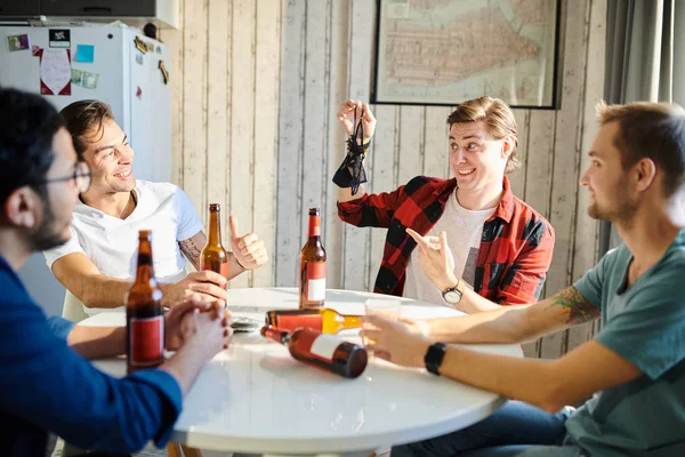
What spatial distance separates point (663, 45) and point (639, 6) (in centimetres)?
23

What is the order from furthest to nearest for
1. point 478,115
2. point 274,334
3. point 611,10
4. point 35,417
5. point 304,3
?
point 304,3, point 611,10, point 478,115, point 274,334, point 35,417

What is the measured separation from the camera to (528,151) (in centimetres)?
339

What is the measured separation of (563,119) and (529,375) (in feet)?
8.34

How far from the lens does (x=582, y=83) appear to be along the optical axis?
3.28 meters

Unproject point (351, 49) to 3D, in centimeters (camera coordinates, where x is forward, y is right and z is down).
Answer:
(340, 5, -96)

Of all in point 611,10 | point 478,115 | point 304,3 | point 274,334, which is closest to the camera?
point 274,334

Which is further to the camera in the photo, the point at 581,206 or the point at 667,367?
the point at 581,206

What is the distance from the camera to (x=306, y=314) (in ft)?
4.48

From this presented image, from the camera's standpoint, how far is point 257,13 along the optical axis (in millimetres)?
3459

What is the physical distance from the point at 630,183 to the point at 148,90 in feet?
8.69

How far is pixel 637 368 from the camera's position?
1043mm

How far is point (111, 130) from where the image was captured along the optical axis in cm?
205

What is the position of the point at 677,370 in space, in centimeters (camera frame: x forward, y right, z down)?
(109, 58, 24)

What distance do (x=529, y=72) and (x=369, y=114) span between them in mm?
1401

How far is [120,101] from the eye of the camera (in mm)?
3027

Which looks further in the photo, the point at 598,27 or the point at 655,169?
the point at 598,27

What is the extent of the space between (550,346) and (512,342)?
219 centimetres

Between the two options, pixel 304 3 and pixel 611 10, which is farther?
pixel 304 3

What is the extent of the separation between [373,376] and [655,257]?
562 mm

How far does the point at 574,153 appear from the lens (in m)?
3.36

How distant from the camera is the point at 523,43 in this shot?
131 inches

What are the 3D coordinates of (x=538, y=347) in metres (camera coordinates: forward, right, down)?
(3.48, 1.08, 0.66)
